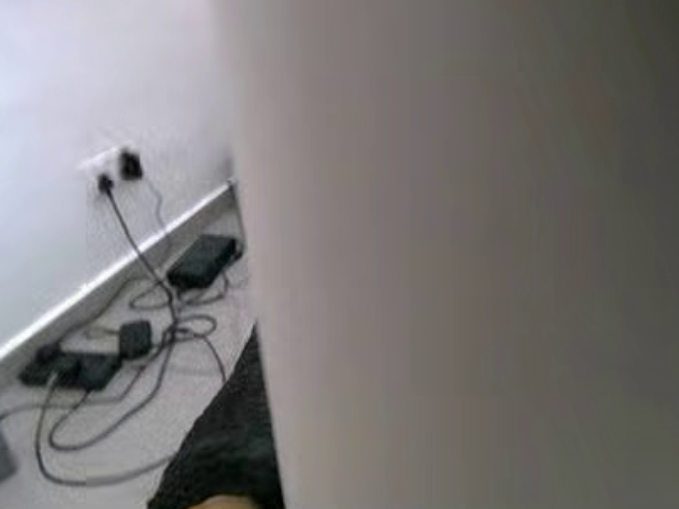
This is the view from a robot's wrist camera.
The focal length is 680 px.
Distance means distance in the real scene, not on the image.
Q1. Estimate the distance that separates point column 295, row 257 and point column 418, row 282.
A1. Approx. 1 centimetre.

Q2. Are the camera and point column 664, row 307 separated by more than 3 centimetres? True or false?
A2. True.

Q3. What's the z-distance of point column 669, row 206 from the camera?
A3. Approx. 4 centimetres.

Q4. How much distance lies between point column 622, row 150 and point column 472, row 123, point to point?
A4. Approx. 1 centimetre.

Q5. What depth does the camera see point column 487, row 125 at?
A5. Approx. 4 centimetres.

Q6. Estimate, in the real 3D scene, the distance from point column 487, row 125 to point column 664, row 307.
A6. Approx. 2 centimetres.

